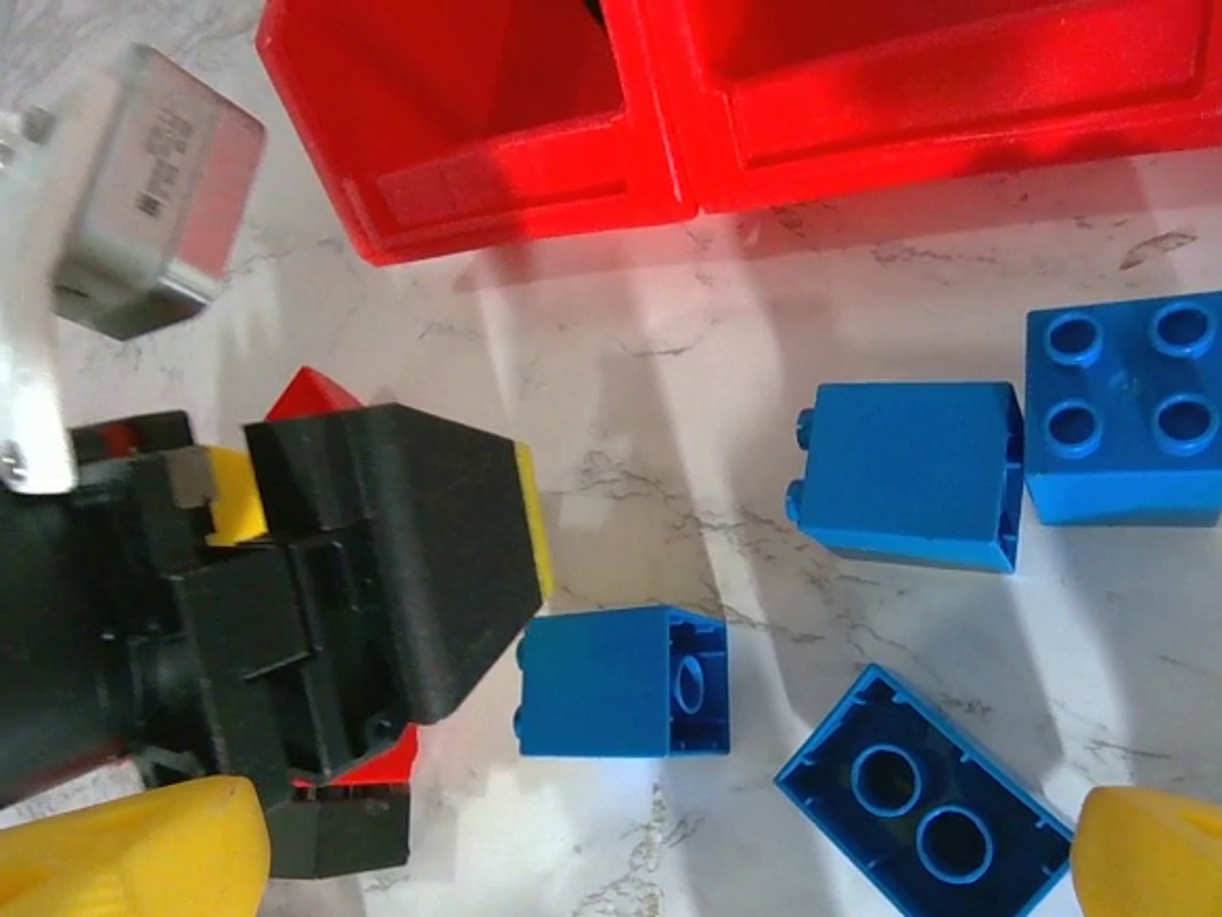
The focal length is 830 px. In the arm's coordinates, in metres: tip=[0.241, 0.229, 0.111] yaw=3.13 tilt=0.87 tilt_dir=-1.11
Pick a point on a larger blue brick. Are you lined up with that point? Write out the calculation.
Larger blue brick: pixel (951, 838)
Going straight down, the gripper lands at: (866, 809)
Gap right in the image ≈ 0.015 m
Gap up in the image ≈ -0.005 m
Image right, in the arm's axes = (cos(yaw), sin(yaw)) = (cos(3.13), sin(3.13)) = (-1.000, 0.012)
Image up, in the arm's axes = (-sin(yaw), cos(yaw)) = (-0.012, -1.000)
Move = gap right * image right + gap up * image up = 0.015 * (-1.000, 0.012) + (-0.005) * (-0.012, -1.000) = (-0.015, 0.005) m
Goal = tip + move = (0.241, 0.229) + (-0.015, 0.005) = (0.226, 0.234) m
Length of the move = sqrt((-0.015)^2 + 0.005^2) = 0.016 m
Lined up (within 0.02 m)? 0.016 < 0.02, so yes
